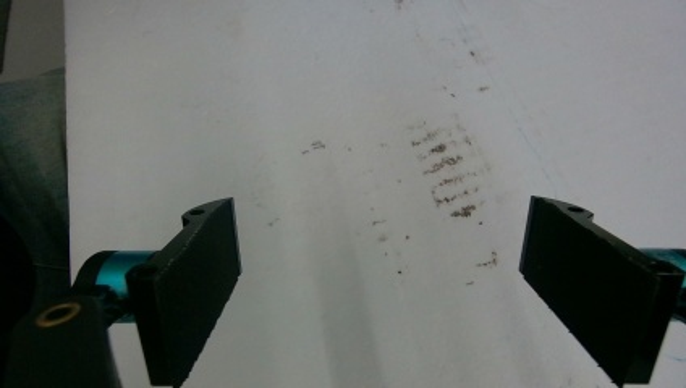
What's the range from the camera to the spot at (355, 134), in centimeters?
24.0 cm
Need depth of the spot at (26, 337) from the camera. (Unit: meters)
0.054 m
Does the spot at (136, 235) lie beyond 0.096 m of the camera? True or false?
true
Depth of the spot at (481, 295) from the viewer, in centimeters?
20.5 cm
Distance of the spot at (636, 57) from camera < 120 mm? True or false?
false
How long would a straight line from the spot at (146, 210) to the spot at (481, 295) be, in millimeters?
213 mm
